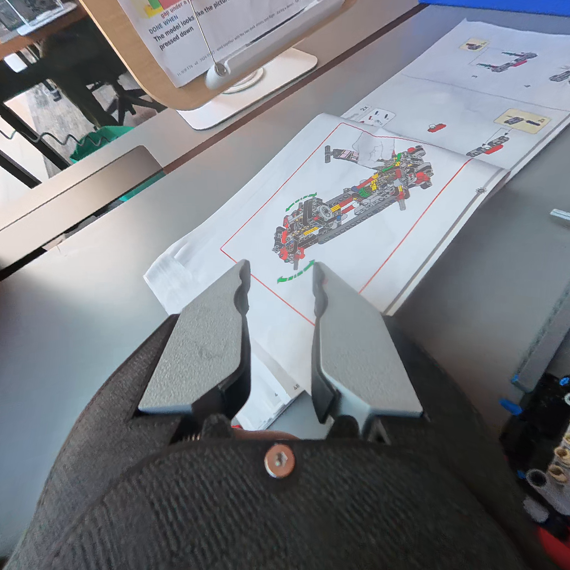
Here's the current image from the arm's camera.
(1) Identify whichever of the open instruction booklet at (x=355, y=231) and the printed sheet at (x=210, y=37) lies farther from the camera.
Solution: Farther: the printed sheet
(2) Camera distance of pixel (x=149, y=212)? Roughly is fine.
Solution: I'd say 30 centimetres.
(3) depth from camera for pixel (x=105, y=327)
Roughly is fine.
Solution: Its depth is about 23 centimetres.
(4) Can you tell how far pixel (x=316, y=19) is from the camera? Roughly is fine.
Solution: The camera is 30 centimetres from pixel (x=316, y=19).
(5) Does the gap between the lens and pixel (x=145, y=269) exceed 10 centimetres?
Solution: Yes.
